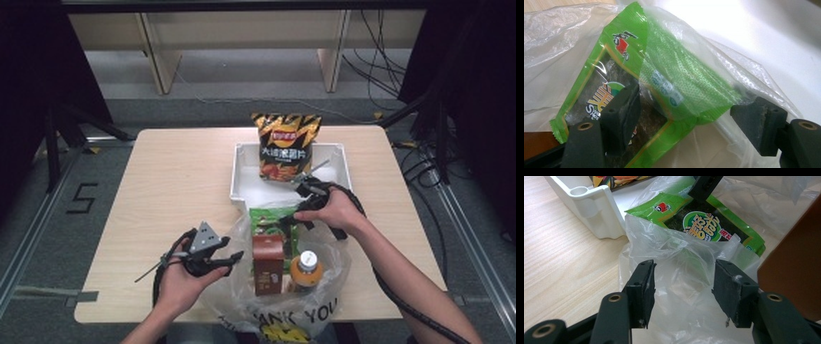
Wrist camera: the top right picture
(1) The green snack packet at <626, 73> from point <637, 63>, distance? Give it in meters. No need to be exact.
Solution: 0.01 m
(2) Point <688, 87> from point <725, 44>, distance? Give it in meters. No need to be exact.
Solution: 0.09 m
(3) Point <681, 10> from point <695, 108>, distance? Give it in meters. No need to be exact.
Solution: 0.13 m
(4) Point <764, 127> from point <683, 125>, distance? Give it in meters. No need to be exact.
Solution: 0.04 m
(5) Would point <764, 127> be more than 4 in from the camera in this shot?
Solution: no
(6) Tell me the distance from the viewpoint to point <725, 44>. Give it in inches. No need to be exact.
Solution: 6 in
